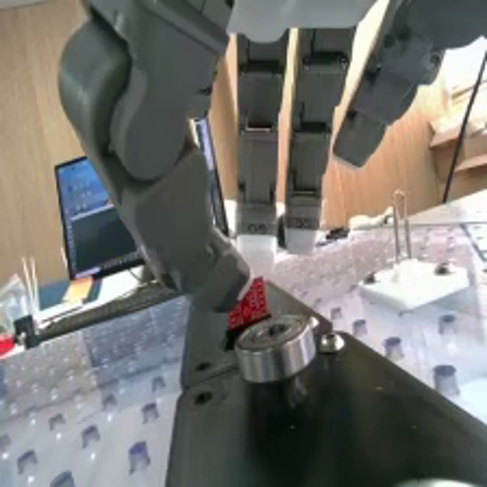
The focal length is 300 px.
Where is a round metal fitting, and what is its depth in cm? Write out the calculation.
Position in the image: (275, 348)
Edges: (237, 357), (314, 341)
Size in the image = sqrt((314 - 237)^2 + (357 - 341)^2) = 79 px
Real size ≈ 2.2 cm
Depth = focal length * real size / size in the image = 300 * 2.2 / 79 = 8.4 cm
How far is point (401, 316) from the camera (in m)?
0.14
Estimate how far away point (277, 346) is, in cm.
8.1
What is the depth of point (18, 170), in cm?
245.8
